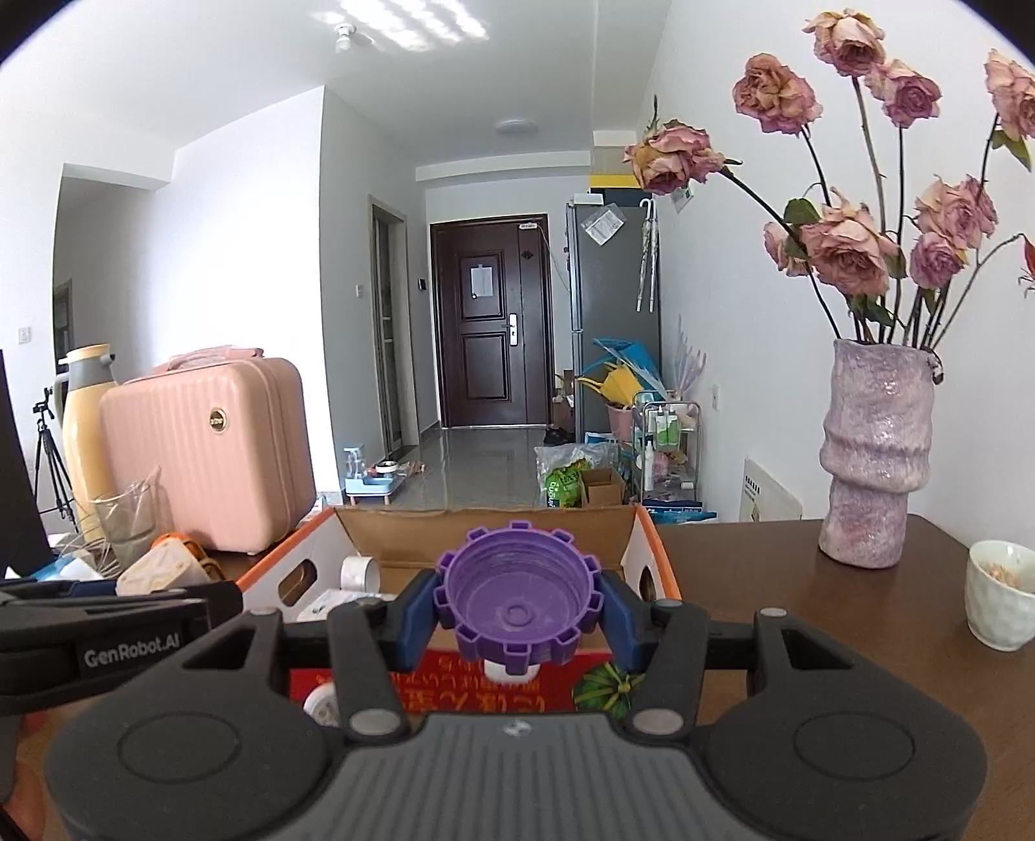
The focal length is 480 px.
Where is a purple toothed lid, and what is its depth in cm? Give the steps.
Location: (518, 596)
Opposite edges: (436, 611), (600, 584)
Size in the image = √((600 − 436)² + (611 − 584)²) = 166 px
Actual size ≈ 4.6 cm
Depth = focal length × actual size / size in the image = 480 × 4.6 / 166 = 13.3 cm
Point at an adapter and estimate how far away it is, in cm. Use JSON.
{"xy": [165, 570], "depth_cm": 16.2}
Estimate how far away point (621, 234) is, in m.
2.704
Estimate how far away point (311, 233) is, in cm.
243.6
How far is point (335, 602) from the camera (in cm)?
35.8
